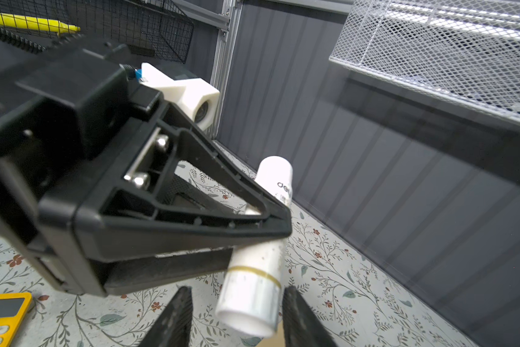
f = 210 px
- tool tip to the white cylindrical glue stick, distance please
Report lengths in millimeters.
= 19
